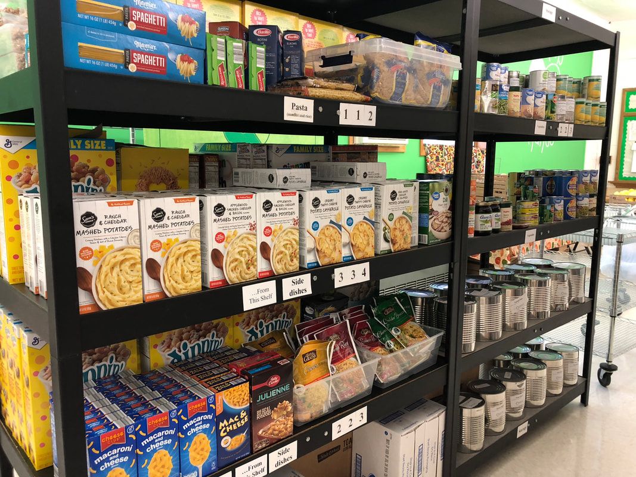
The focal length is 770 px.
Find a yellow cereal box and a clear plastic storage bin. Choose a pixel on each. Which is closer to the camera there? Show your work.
Yellow cereal box: pixel (36, 398), depth ≈ 156.5 cm
Clear plastic storage bin: pixel (389, 71), depth ≈ 181.4 cm
Depths: 156.5 < 181.4
Closer: yellow cereal box
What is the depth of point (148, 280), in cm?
145.1
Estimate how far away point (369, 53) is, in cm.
180.4
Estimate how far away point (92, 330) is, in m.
1.359
